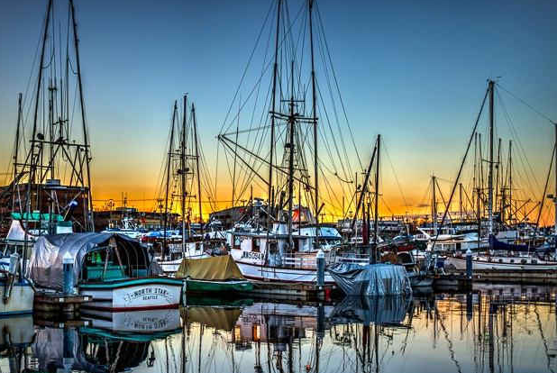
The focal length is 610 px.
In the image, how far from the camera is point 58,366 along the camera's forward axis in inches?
606

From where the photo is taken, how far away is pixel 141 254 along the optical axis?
1223 inches

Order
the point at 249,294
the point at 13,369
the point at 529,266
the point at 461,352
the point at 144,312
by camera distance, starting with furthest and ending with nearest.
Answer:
the point at 529,266
the point at 249,294
the point at 144,312
the point at 461,352
the point at 13,369

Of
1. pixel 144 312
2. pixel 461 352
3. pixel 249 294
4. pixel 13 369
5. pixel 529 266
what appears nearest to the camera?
pixel 13 369

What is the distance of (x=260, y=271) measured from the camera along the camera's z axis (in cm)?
3828

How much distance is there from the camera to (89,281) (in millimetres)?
27988

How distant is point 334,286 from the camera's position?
36707mm

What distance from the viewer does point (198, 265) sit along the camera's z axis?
36.7 meters

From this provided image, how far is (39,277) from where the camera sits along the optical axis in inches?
1102

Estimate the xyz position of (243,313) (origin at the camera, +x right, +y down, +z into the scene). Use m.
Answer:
(-1.59, 5.81, 27.85)

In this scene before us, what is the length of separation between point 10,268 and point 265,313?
11033mm

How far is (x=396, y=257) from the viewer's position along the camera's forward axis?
4020cm

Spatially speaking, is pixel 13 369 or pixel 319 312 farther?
pixel 319 312

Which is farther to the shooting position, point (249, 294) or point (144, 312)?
point (249, 294)

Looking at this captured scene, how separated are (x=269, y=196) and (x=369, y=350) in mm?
19633

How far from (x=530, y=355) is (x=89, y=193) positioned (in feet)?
75.4

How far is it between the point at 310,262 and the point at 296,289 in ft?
10.8

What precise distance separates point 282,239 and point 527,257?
24.7 metres

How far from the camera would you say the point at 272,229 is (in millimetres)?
41633

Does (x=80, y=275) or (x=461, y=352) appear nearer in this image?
(x=461, y=352)

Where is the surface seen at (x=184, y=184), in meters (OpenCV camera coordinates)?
(-7.00, -0.16, 45.26)

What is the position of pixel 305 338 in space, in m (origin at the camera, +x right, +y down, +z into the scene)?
(0.92, 5.09, 20.55)

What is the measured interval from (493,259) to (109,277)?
36531mm
